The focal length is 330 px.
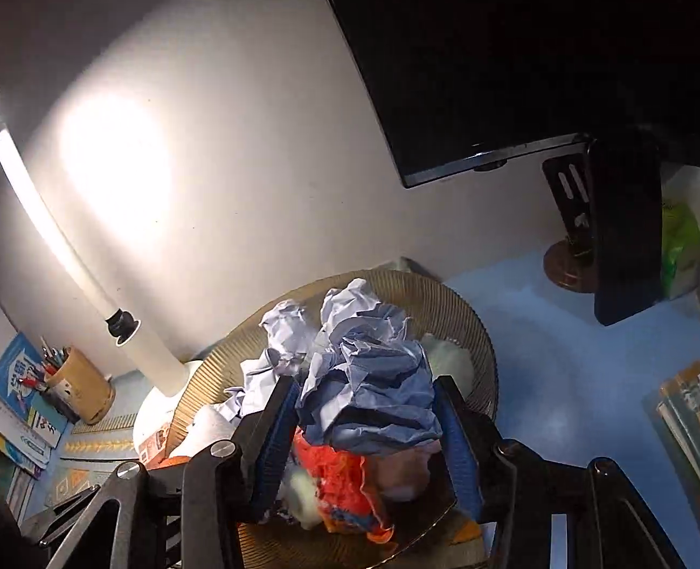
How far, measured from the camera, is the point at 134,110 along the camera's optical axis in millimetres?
259

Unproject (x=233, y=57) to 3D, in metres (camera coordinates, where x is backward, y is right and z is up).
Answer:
(-0.241, -0.109, 0.210)

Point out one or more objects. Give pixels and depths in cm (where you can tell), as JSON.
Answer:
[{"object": "crumpled paper ball", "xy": [375, 392], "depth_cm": 10.1}, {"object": "phone stand", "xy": [623, 219], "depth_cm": 18.9}, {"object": "dark monitor", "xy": [520, 36], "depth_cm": 13.5}, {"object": "pencil cup", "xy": [78, 386]}]

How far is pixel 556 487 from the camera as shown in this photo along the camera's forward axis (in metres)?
0.057

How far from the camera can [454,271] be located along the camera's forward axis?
1.199 ft

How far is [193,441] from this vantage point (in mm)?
191

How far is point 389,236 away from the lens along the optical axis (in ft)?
1.131

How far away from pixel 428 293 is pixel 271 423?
198 mm

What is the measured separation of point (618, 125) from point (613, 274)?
0.122 meters

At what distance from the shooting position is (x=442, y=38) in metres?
0.147

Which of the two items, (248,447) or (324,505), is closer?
(248,447)

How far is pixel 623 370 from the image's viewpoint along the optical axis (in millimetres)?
192

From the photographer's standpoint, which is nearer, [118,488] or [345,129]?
[118,488]

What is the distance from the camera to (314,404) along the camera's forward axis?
108 millimetres

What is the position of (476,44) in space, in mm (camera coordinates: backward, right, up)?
(-145, 71, 140)

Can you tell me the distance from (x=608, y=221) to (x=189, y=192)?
15.28 inches

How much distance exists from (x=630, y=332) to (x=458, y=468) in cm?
25.5

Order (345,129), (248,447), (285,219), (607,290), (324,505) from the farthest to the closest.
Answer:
(285,219) > (345,129) > (607,290) > (324,505) > (248,447)
